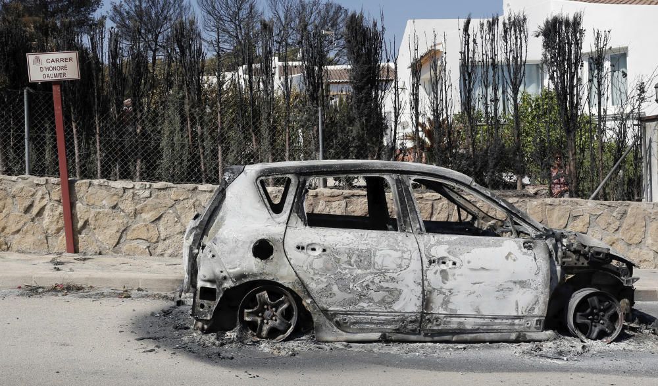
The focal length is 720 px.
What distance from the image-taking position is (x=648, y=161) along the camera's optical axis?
12094 mm

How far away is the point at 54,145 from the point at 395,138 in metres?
5.50

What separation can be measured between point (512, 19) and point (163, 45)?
333 inches

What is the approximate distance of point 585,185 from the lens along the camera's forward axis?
12672 millimetres

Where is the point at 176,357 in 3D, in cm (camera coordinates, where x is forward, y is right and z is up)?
(559, -119, -128)

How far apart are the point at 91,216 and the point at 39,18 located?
2671cm

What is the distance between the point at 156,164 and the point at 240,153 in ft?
4.40

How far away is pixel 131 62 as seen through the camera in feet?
39.6

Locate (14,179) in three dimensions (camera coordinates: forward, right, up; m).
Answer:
(10.28, -4.52, 0.19)

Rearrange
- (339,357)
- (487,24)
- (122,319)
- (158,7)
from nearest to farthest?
1. (339,357)
2. (122,319)
3. (487,24)
4. (158,7)

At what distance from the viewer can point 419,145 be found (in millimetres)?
12398

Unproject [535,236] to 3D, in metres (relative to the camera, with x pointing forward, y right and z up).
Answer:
(6.03, 1.74, -0.37)

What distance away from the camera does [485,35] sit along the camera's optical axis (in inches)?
614

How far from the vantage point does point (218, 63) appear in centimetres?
1198

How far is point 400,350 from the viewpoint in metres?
5.85

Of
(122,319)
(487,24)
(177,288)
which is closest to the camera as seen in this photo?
(122,319)

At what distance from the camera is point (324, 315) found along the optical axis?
581cm

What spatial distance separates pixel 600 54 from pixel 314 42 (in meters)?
5.69

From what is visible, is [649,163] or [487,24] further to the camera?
[487,24]

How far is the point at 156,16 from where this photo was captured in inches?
1567

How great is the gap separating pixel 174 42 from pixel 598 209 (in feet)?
24.2

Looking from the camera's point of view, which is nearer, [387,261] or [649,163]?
[387,261]

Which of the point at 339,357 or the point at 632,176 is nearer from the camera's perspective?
the point at 339,357
